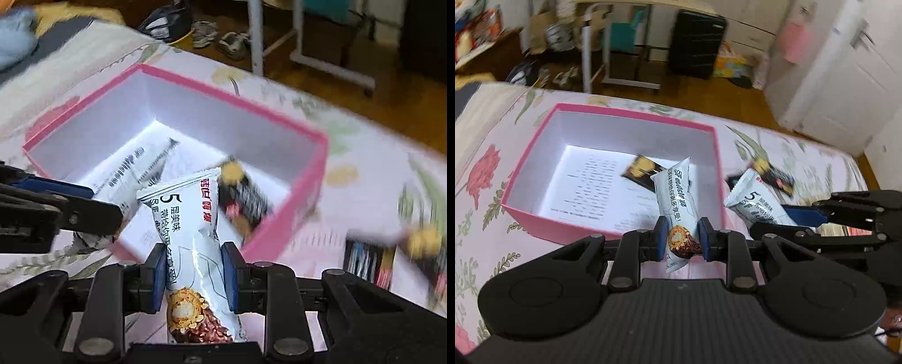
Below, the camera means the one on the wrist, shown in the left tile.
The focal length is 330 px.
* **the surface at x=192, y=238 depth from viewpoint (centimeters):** 13.8
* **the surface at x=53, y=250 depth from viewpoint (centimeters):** 37.4
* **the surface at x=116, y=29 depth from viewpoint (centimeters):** 81.1
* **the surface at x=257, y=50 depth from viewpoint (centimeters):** 104.2
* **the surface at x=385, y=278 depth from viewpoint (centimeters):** 31.1
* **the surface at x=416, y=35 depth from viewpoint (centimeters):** 117.5
